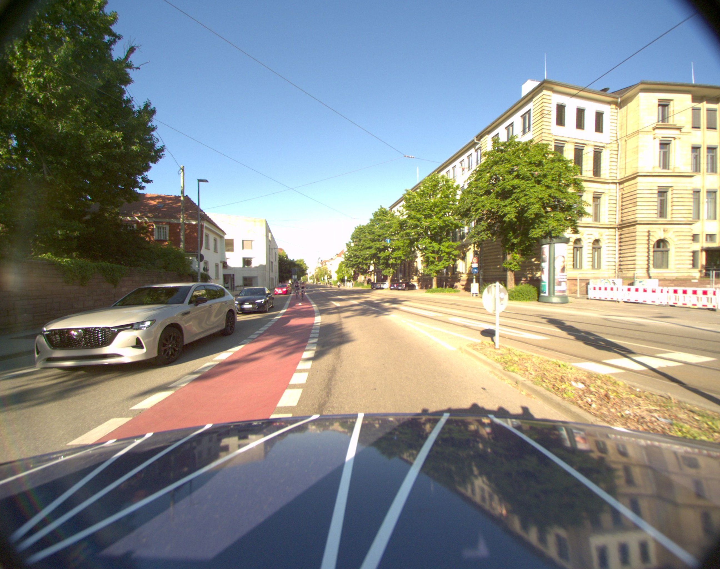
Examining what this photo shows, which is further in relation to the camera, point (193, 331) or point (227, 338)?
point (227, 338)

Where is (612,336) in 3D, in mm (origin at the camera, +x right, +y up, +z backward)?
(7261, -1417, -7298)

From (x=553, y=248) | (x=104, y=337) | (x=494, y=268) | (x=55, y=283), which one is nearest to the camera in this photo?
(x=104, y=337)

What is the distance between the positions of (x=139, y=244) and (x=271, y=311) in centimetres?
968

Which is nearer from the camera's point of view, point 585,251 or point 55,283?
point 55,283

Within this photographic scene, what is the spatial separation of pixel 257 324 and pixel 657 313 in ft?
63.4

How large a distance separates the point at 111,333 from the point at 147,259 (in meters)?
14.8

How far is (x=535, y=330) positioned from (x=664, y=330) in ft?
14.3

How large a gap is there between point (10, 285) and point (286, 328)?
8.78m

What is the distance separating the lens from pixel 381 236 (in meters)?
43.9

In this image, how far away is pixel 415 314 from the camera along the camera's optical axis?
12.2 metres

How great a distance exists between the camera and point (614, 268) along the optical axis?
25.5 m

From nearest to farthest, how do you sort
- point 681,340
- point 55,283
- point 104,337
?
point 104,337
point 681,340
point 55,283

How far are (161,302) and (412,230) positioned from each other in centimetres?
2662

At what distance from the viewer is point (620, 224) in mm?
24885

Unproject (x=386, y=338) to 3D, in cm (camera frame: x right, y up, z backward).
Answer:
(75, -151, -755)

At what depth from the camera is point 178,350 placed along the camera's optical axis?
5.39m

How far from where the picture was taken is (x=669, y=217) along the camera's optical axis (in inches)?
947

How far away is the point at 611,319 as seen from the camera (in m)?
10.7

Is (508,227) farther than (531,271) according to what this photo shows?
No

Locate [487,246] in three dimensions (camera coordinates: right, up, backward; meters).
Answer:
(15.03, 4.87, -30.08)

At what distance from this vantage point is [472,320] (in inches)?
409

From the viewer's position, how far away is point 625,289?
1652 cm
